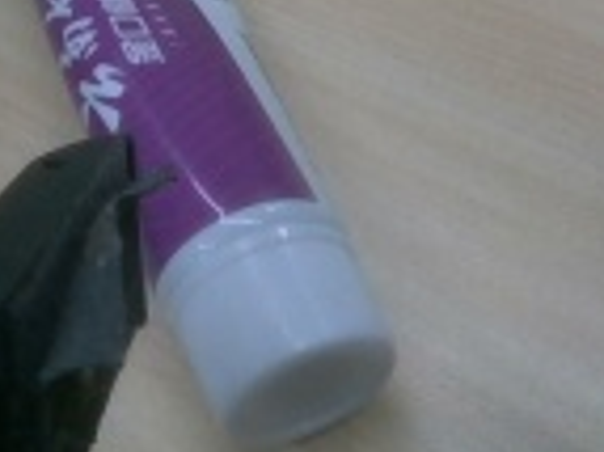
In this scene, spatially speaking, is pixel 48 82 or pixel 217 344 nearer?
pixel 217 344

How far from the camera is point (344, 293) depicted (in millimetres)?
126

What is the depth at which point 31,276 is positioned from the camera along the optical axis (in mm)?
72

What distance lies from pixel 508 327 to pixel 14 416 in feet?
0.308

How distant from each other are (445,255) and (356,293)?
0.107ft

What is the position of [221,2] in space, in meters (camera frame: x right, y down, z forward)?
(-0.015, -0.042, 0.169)

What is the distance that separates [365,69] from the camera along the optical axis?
0.178m

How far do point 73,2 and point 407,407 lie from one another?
0.089 metres

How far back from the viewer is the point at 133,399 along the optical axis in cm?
15.3

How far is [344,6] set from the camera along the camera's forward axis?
18.7cm

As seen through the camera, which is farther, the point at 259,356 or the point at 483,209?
the point at 483,209

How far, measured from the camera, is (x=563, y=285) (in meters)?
0.148

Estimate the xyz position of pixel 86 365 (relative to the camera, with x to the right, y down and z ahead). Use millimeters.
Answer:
(-19, 12, 84)

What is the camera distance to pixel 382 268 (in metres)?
0.156

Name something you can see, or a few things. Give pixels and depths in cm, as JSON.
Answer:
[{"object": "toothpaste tube", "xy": [154, 78], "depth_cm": 14.6}]

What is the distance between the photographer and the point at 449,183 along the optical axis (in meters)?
0.162

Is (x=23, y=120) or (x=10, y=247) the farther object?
(x=23, y=120)
